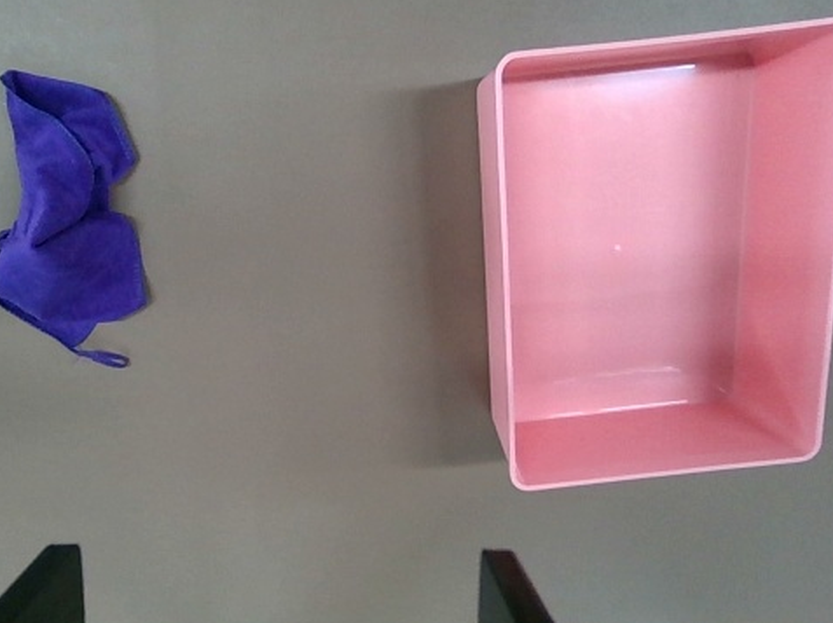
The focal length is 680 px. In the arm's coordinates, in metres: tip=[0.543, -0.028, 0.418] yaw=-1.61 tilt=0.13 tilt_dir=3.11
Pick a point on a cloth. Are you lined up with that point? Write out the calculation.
Cloth: at (63, 220)
Going straight down, the gripper lands at: (313, 264)
Error right in the image ~ -0.184 m
Error up in the image ~ 0.046 m
Image right, in the arm's axes = (cos(yaw), sin(yaw)) = (cos(-1.61), sin(-1.61)) = (-0.039, -0.999)
Image up, in the arm's axes = (-sin(yaw), cos(yaw)) = (0.999, -0.039)
Move = error right * image right + error up * image up = -0.184 * (-0.039, -0.999) + 0.046 * (0.999, -0.039) = (0.053, 0.182) m
Target = tip + move = (0.543, -0.028) + (0.053, 0.182) = (0.596, 0.154) m
Distance to move = sqrt(0.053**2 + 0.182**2) = 0.190 m
Lined up (within 0.02 m)? 0.190 >= 0.02, so no
